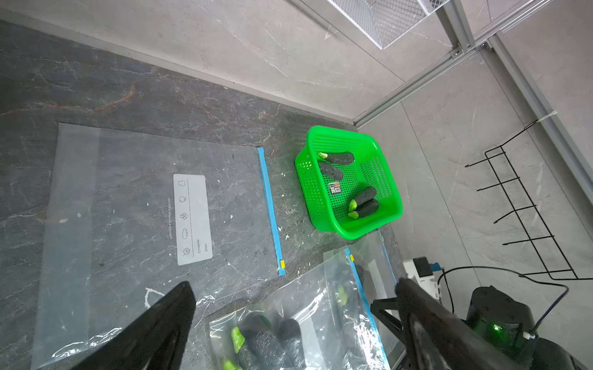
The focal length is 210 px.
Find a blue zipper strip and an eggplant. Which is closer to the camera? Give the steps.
Blue zipper strip: pixel (260, 149), depth: about 49.2 cm
Eggplant: pixel (289, 330), depth: about 38.5 cm
Comparison: 38.5 < 49.2
Answer: eggplant
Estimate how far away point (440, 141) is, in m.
0.737
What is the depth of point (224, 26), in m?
0.417
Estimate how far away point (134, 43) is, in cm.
39.8
